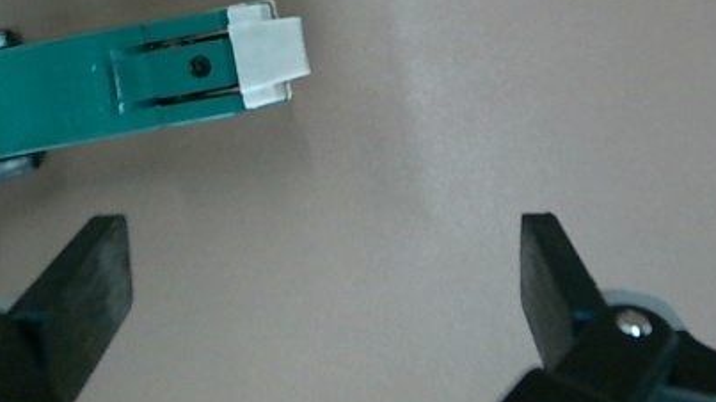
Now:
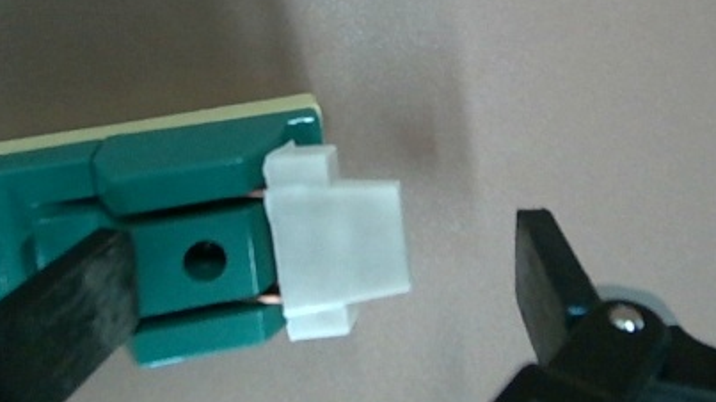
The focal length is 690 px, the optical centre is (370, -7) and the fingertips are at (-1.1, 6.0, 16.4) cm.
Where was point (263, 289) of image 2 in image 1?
[232, 82]
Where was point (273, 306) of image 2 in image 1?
[236, 92]
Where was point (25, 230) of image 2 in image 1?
[108, 63]
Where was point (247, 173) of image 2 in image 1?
[220, 19]
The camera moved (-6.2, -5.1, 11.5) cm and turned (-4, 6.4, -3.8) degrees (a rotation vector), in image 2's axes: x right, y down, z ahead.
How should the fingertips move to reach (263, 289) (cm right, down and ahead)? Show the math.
In image 1: (232, 82)
Lens distortion: small
With the camera's turn undone = (232, 82) rotated by (4, -6.4, 3.8) degrees = (147, 23)
Parallax in y = 23 - 289 = -266 px
Pixels from centre = 23 - (-7) = 30 px
Depth = (focal length · move down - pixels from centre · move ahead) / parallax = (690 · (-5.1) - 30 · 11.5) / (-266) = (-3519 - 345) / (-266) = -3864 / (-266) = 14.5 cm
Right of the camera = (x - centre x) · depth / focal length = (263 - 370) · 14.5 / 690 = -2.2 cm
Down from the camera = (y - centre y) · depth / focal length = (289 - (-7)) · 14.5 / 690 = 6.2 cm
Offset = (right, down, depth) - fingertips = (-2.2, 6.2, 14.5) - (-1.1, 6.0, 16.4) = (-1.1, 0.2, -1.9) cm
If I closed now, would that point be between the fingertips? yes
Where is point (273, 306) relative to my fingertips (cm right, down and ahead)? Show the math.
In image 1: (236, 92)
Lens distortion: small
With the camera's turn undone = (236, 92) rotated by (4, -6.4, 3.8) degrees = (150, 34)
Parallax in y = 34 - 306 = -272 px
Pixels from centre = 34 - (-7) = 41 px
Depth = (focal length · move down - pixels from centre · move ahead) / parallax = (690 · (-5.1) - 41 · 11.5) / (-272) = (-3519 - 471.5) / (-272) = -3990.5 / (-272) = 14.7 cm
Right of the camera = (x - centre x) · depth / focal length = (273 - 370) · 14.7 / 690 = -2.1 cm
Down from the camera = (y - centre y) · depth / focal length = (306 - (-7)) · 14.7 / 690 = 6.7 cm
Offset = (right, down, depth) - fingertips = (-2.1, 6.7, 14.7) - (-1.1, 6.0, 16.4) = (-1.0, 0.7, -1.7) cm
If I closed now, would that point be between the fingertips? yes
